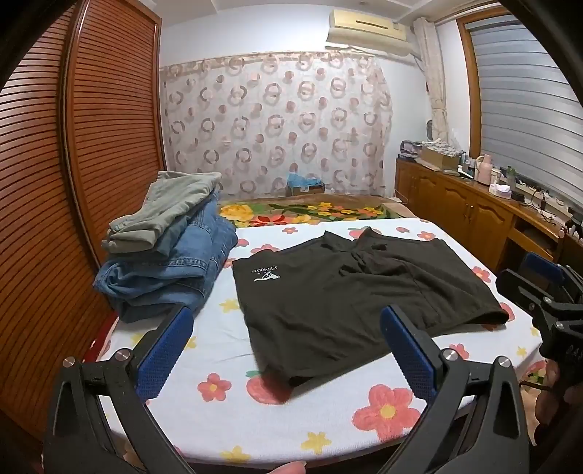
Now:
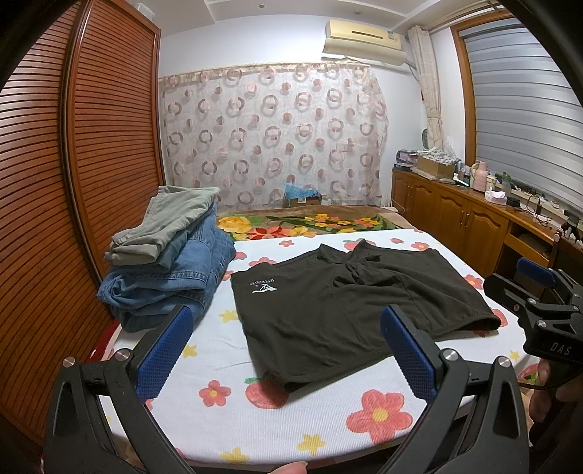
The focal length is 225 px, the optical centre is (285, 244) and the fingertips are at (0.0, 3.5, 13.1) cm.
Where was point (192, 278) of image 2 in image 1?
[192, 266]
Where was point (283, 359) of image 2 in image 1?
[287, 352]
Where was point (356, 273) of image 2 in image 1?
[363, 261]
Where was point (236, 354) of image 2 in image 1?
[237, 345]
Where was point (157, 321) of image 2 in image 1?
[156, 311]
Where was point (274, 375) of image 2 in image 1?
[277, 369]
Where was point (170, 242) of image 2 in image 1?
[169, 227]
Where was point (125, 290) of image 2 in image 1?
[122, 278]
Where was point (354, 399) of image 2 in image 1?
[361, 395]
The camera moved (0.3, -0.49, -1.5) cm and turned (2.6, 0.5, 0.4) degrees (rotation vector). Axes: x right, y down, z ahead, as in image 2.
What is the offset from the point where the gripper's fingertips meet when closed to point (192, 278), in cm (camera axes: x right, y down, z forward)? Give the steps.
Same point in image 1: (192, 266)
Lens distortion: small
Without the rotation = (192, 266) rotated by (-2.6, -0.5, -0.4) degrees = (189, 277)
Shift in x = 189 − 192 = -3 px, too small to triangulate
Estimated depth ≈ 28.6 cm
Right of the camera ≈ -12.7 cm
Down from the camera ≈ 4.6 cm
From the fingertips = (right, down, depth) − fingertips = (-12.7, 4.6, 28.6) − (0.0, 3.5, 13.1) = (-12.7, 1.1, 15.5) cm
Would closing now pinch that exact spot? no
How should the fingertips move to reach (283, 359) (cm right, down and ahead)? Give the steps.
Same point in image 1: (287, 352)
Lens distortion: small
Without the rotation = (287, 352) rotated by (-2.6, -0.5, -0.4) degrees = (286, 365)
Shift in y = 365 − 359 = 6 px, too small to triangulate
Estimated depth ≈ 23.3 cm
Right of the camera ≈ -0.3 cm
Down from the camera ≈ 13.1 cm
From the fingertips = (right, down, depth) − fingertips = (-0.3, 13.1, 23.3) − (0.0, 3.5, 13.1) = (-0.3, 9.6, 10.2) cm
Would closing now pinch that exact spot? no
